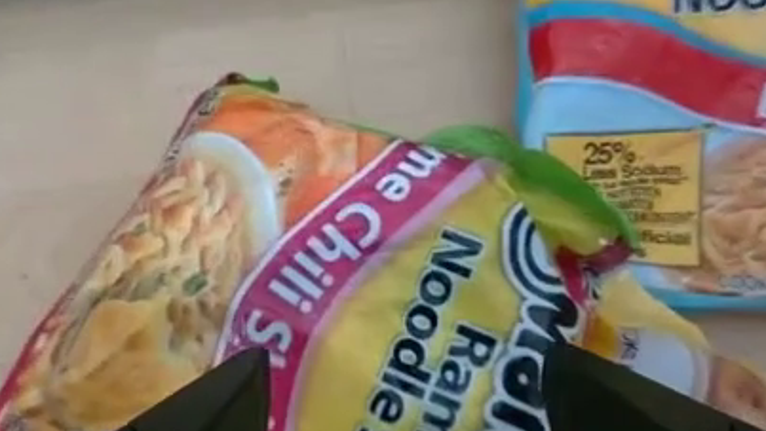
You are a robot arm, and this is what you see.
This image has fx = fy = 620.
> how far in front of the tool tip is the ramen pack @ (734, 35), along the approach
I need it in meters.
Something like 0.067 m.
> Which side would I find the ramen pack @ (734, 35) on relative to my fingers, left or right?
Confirmed: right.
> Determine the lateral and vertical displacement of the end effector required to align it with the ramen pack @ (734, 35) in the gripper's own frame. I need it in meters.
Go 0.087 m right and 0.056 m up.
